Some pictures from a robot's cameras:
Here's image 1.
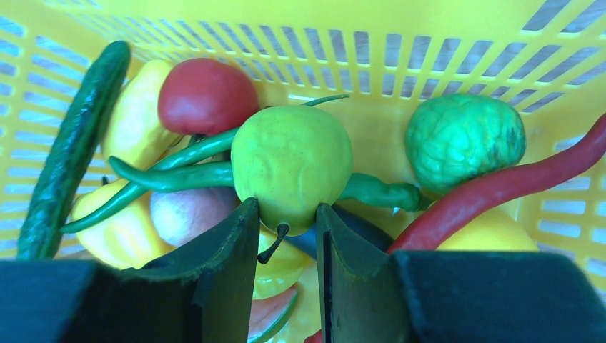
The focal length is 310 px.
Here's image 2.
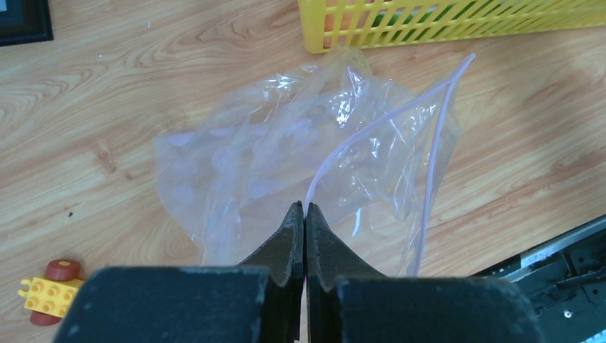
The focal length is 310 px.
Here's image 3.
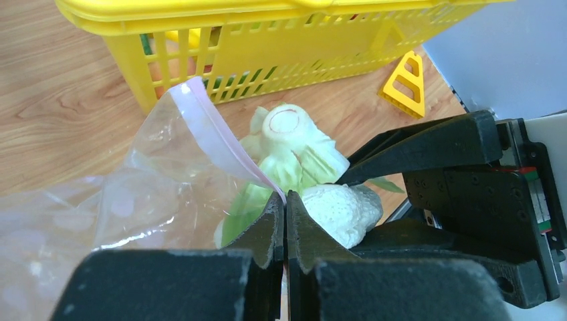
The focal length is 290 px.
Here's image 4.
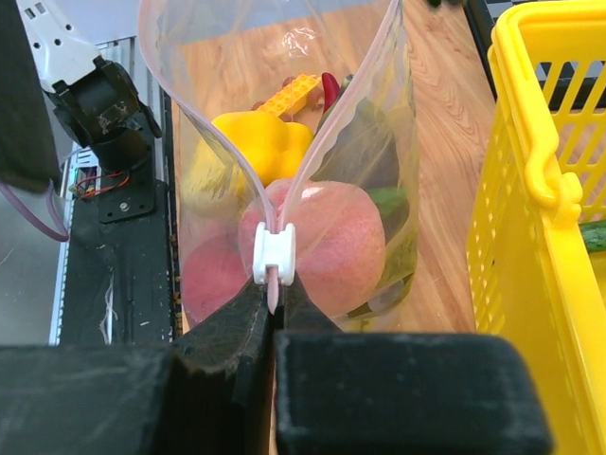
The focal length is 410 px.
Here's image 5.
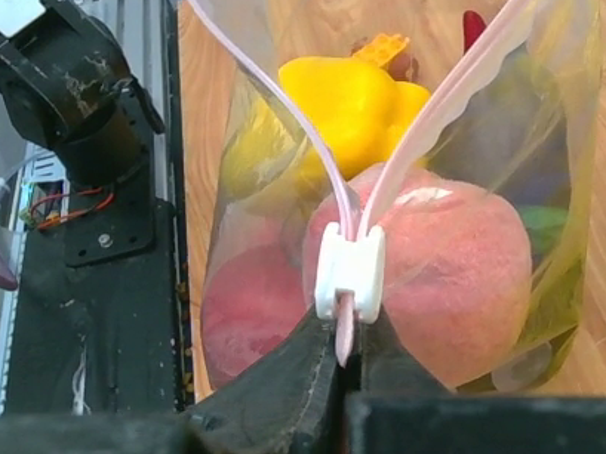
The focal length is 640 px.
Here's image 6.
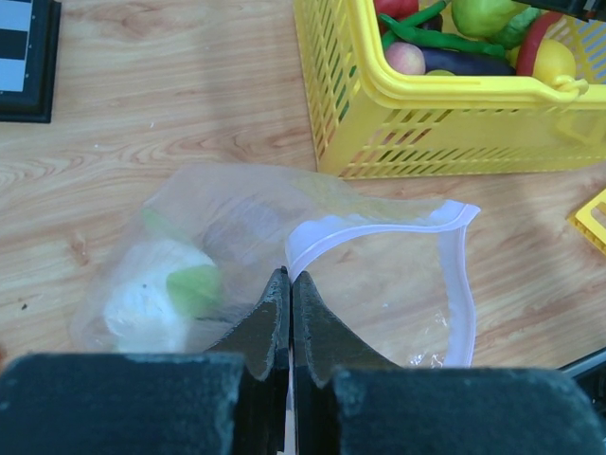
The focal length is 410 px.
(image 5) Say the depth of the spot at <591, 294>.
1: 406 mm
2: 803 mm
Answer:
1: 406 mm
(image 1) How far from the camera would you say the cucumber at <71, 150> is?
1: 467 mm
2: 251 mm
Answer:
2: 251 mm
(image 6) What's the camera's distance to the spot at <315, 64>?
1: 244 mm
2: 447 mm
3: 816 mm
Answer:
2: 447 mm
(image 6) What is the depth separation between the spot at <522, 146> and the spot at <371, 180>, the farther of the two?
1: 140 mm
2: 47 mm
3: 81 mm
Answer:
3: 81 mm
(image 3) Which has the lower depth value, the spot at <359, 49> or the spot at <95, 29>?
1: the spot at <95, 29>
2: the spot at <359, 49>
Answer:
1: the spot at <95, 29>
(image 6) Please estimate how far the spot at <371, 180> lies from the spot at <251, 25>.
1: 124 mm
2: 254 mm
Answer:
2: 254 mm
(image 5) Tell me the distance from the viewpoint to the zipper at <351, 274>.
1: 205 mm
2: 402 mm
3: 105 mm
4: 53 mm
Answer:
3: 105 mm
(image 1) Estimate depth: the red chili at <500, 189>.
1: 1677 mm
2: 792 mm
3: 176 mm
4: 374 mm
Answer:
3: 176 mm
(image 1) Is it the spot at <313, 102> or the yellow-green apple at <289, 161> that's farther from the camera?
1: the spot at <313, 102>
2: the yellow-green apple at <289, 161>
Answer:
1: the spot at <313, 102>
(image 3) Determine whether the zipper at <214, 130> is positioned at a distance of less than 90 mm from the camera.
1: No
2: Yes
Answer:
1: No
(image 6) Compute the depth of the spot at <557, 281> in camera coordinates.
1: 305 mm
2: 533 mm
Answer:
2: 533 mm
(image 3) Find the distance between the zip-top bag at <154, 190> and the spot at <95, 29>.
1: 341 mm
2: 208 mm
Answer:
2: 208 mm
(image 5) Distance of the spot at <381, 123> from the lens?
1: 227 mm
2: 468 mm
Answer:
1: 227 mm
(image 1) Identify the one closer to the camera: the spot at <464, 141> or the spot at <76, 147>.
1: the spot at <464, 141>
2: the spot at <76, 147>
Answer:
1: the spot at <464, 141>
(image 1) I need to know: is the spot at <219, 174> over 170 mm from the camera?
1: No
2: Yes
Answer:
2: Yes
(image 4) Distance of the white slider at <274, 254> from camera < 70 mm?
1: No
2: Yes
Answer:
1: No
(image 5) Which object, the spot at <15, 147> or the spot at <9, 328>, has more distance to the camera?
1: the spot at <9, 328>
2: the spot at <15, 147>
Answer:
2: the spot at <15, 147>
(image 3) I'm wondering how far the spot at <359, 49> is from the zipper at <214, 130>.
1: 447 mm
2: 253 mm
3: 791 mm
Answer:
2: 253 mm
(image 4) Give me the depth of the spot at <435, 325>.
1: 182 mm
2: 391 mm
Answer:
2: 391 mm
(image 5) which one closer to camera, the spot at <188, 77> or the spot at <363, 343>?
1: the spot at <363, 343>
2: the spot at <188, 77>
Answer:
1: the spot at <363, 343>
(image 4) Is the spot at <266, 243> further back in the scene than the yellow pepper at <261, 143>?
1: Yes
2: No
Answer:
2: No
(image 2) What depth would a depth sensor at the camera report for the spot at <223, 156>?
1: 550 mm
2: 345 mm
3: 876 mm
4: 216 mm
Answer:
2: 345 mm
